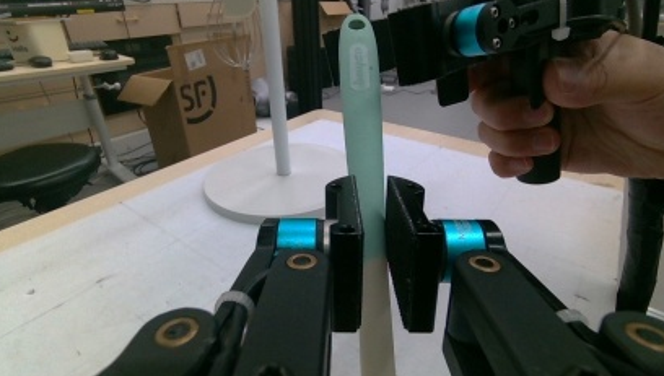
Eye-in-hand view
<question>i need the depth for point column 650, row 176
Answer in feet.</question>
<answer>0.6 ft.</answer>
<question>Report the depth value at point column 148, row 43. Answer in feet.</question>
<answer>7.9 ft.</answer>
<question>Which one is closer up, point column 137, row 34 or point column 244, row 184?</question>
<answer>Point column 244, row 184.</answer>
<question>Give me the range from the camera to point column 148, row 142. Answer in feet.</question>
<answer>7.7 ft.</answer>
